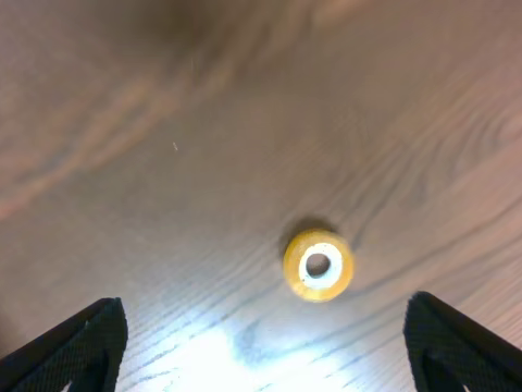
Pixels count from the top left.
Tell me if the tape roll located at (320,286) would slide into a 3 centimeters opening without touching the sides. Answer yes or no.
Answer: No
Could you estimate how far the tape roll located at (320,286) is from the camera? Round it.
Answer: 28 centimeters
